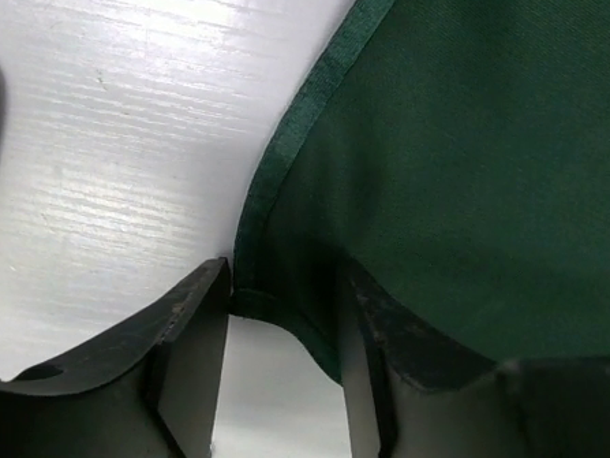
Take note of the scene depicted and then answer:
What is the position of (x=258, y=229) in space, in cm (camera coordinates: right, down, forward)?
(-1.2, 0.0, 14.2)

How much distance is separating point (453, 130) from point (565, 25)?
0.036 m

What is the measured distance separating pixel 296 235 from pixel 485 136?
0.055 metres

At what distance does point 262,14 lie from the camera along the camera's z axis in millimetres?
128

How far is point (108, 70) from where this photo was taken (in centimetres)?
13.3

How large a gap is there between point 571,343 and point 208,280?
0.109 metres

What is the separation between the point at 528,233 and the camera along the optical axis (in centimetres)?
14.4

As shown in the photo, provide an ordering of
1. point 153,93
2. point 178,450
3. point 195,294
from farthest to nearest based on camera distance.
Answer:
point 153,93
point 195,294
point 178,450

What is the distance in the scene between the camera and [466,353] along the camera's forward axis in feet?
0.269

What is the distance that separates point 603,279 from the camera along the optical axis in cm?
14.9

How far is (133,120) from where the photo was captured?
5.40 inches

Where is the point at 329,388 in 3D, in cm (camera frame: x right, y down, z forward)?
(0.8, 4.9, 16.6)

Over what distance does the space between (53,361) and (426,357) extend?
56mm

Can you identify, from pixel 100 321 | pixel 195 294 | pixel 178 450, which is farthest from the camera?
pixel 100 321

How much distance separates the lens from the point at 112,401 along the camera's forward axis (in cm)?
6.3

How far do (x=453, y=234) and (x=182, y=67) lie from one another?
0.083 metres

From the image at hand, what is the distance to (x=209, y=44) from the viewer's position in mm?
130

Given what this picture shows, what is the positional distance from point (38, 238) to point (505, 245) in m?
0.129

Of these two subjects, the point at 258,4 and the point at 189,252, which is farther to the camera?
the point at 189,252

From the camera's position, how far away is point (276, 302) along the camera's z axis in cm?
14.9

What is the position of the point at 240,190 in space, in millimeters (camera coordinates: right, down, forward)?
(-17, -10, 144)

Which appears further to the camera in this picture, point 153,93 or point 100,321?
point 100,321

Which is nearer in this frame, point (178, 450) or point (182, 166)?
point (178, 450)
